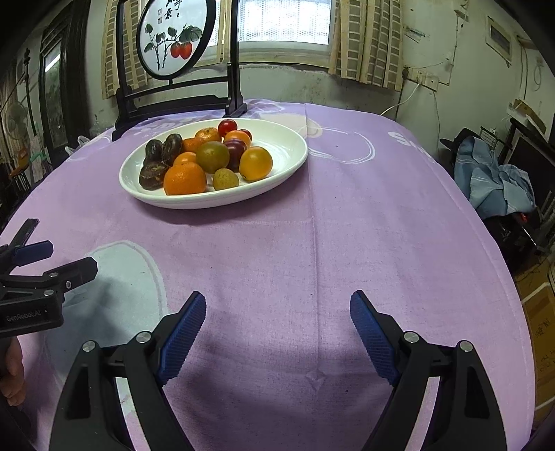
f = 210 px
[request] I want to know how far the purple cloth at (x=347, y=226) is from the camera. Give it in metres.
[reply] 0.200 meters
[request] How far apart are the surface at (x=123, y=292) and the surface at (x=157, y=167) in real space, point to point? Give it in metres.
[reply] 0.159 meters
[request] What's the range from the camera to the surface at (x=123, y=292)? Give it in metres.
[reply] 0.140 meters
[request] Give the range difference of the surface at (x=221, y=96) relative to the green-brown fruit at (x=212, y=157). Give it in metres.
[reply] 0.759 meters
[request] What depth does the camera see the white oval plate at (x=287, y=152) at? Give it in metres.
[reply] 0.289 meters
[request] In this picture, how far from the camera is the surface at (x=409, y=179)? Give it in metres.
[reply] 0.270 meters
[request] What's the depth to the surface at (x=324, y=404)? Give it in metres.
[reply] 0.092 meters
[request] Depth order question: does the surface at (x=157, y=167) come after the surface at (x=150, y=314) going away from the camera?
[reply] Yes
